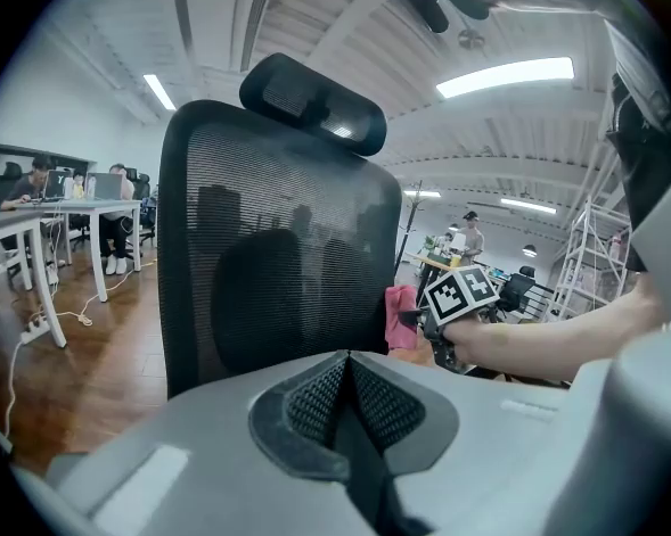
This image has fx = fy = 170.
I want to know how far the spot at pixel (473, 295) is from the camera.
roughly 19.0 cm
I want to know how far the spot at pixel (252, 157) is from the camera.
roughly 24.2 cm
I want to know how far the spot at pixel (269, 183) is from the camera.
roughly 25.6 cm
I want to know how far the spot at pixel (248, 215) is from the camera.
roughly 23.6 cm
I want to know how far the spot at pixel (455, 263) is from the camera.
roughly 141.9 cm
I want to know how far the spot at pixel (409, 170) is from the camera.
roughly 382.7 cm
